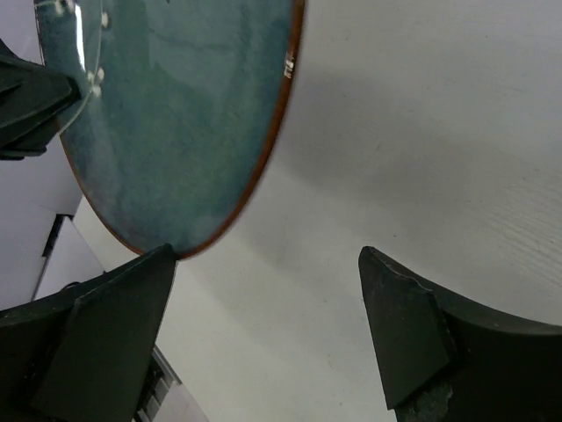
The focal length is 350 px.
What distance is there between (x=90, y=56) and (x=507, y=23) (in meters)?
0.304

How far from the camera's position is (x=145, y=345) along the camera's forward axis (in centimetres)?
11.8

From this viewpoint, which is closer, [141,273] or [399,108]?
[141,273]

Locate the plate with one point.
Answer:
(176, 114)

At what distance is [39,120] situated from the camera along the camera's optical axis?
0.219 metres

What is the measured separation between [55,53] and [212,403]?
1.201 feet

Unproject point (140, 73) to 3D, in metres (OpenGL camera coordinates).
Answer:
(-0.070, 0.071, -0.170)

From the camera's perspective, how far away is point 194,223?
13.3cm

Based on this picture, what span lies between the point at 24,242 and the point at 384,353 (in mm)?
758

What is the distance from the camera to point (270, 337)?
35.6 centimetres

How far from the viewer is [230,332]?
15.31 inches

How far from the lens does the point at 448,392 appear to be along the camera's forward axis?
75 millimetres

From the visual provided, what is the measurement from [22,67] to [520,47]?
350 mm

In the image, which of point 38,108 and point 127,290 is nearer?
point 127,290

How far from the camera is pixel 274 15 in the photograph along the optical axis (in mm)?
88

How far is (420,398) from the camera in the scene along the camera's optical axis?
8.9 cm

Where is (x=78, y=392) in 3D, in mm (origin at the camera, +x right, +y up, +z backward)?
(-47, -41, -78)

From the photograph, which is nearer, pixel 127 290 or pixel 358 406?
pixel 127 290
